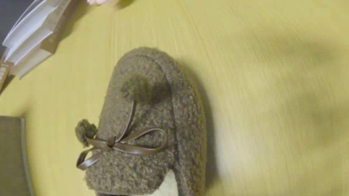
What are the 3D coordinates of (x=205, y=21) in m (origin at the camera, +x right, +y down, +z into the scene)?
(0.037, -0.120, 0.232)

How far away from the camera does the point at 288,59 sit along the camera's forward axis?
0.595 ft

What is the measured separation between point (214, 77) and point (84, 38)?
0.27m

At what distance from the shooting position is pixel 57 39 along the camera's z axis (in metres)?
0.35

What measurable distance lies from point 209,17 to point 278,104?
6.27 inches

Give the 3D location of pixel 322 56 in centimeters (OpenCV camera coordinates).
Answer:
(17.1, -7.1, 16.9)

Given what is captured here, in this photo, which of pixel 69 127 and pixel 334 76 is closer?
pixel 334 76

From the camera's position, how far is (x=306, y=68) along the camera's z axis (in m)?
0.17

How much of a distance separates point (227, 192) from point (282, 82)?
0.463ft

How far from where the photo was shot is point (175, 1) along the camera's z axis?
0.880 feet

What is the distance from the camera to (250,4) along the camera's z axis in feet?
0.73

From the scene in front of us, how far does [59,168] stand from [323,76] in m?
0.39

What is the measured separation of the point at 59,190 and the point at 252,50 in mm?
352

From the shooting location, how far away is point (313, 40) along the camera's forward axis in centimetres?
18.0

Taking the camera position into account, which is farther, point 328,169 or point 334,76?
point 334,76

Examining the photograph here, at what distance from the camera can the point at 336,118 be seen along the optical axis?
0.465ft

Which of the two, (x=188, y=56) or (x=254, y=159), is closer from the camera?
(x=254, y=159)

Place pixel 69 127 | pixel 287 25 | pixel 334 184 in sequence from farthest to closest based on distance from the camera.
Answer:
pixel 69 127 → pixel 287 25 → pixel 334 184

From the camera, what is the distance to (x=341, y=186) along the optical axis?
0.373 ft

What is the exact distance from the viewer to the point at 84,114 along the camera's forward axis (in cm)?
24.2

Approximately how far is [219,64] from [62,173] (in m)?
0.28

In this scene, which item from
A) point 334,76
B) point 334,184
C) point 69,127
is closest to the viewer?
point 334,184

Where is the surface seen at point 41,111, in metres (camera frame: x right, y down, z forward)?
(-0.251, 0.011, 0.288)
